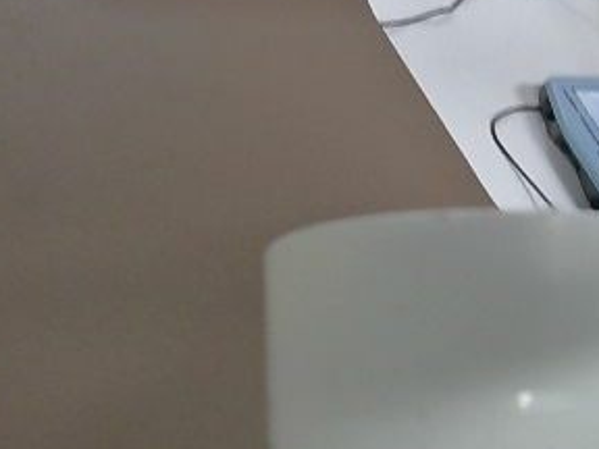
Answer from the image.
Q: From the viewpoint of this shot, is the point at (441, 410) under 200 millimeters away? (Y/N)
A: Y.
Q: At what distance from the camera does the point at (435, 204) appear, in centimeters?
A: Around 62.4 centimeters.
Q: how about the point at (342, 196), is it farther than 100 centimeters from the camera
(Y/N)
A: N.
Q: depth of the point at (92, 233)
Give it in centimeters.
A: Around 48.4 centimeters.
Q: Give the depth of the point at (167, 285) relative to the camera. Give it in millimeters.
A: Around 486 millimeters.
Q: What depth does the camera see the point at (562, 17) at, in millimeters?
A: Around 1109 millimeters.
